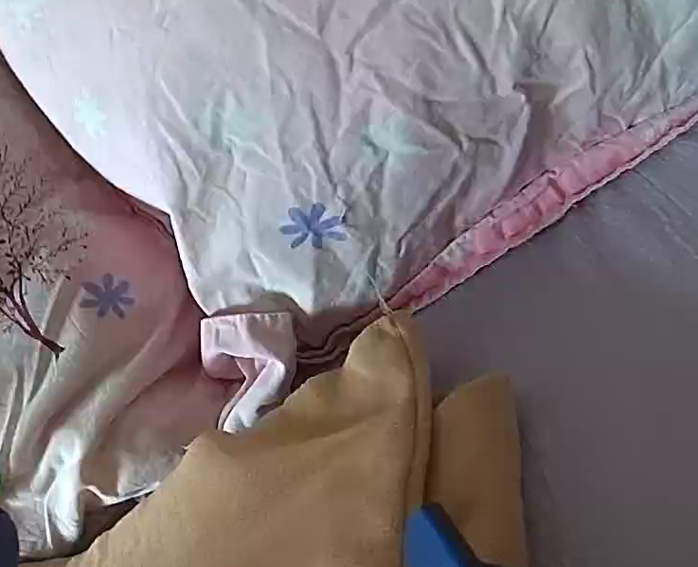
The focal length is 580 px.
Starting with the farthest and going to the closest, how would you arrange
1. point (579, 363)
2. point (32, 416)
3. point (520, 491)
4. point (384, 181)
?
point (32, 416) > point (384, 181) > point (579, 363) > point (520, 491)

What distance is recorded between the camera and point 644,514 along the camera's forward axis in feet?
0.455

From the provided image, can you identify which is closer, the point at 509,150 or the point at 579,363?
the point at 579,363

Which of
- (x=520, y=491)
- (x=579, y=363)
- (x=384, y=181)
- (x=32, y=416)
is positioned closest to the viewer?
(x=520, y=491)

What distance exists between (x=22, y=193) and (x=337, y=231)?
0.544 ft

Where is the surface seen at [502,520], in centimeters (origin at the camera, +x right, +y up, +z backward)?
(4.7, -6.6, -15.5)

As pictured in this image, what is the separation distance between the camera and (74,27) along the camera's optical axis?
0.201 m

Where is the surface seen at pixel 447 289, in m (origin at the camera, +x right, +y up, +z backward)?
(0.046, -0.002, -0.269)

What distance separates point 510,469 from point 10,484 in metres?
0.278

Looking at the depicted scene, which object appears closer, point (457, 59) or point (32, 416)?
point (457, 59)

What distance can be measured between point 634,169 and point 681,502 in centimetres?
15.2

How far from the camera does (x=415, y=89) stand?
0.649 feet

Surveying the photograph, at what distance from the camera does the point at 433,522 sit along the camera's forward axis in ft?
0.356

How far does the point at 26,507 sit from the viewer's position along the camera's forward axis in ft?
0.954

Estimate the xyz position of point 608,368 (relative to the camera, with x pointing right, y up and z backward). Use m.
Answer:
(0.089, -0.025, -0.182)

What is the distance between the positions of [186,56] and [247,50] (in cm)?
2.3

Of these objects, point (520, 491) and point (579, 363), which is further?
point (579, 363)

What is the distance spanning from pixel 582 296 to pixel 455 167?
6.9 cm

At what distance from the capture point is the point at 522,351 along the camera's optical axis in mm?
214

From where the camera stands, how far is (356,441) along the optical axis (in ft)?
0.650

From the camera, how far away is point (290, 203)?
0.743ft

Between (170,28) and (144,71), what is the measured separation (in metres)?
0.021

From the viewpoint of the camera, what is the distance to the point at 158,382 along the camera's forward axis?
0.295 metres
